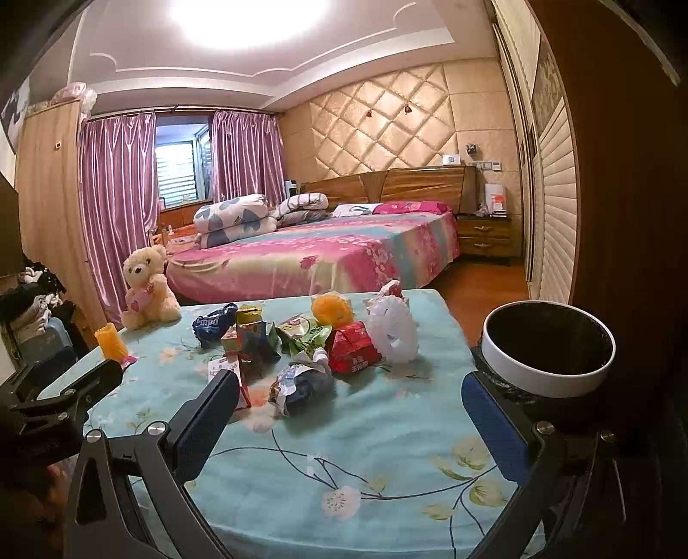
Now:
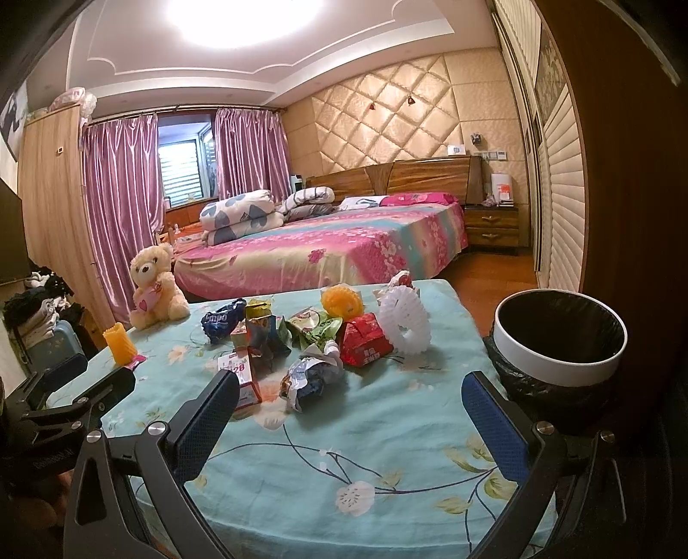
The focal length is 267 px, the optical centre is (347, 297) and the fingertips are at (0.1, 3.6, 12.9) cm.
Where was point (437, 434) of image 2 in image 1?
[422, 442]
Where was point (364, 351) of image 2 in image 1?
[352, 358]
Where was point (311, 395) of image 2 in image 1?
[300, 401]
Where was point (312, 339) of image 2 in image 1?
[302, 346]
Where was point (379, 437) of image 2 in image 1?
[366, 443]
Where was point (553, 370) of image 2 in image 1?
[540, 381]
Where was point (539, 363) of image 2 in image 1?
[526, 375]
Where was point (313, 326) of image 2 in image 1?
[303, 333]
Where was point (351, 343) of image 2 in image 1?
[339, 351]
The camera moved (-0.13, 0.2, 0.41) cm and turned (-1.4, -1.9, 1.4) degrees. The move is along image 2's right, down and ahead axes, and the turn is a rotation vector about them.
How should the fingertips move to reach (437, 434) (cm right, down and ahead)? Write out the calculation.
In image 1: (422, 442)
Lens distortion: too large to triangulate
Depth by eye ~ 18.4 cm
Right of the camera ~ 7.2 cm
Down from the camera ~ 11.0 cm
Offset = (right, down, depth) - fingertips = (7.2, 11.0, 18.4) - (0.1, 3.6, 12.9) = (7.1, 7.4, 5.5) cm
Between the fingers? no
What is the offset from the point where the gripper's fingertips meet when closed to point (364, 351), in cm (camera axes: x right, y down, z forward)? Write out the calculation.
In image 1: (352, 358)
Lens distortion: small
Corrected for the turn = (352, 358) rotated by (1.4, 1.9, -1.4) degrees = (362, 351)
Shift in x = 362 - 364 = -2 px, too small to triangulate
Depth by eye ~ 28.6 cm
Right of the camera = (x - centre x) * depth / focal length = (364 - 347) * 28.6 / 267 = 1.8 cm
Down from the camera = (y - centre y) * depth / focal length = (351 - 297) * 28.6 / 267 = 5.8 cm
Offset = (right, down, depth) - fingertips = (1.8, 5.8, 28.6) - (0.1, 3.6, 12.9) = (1.7, 2.2, 15.7) cm
Between the fingers? no
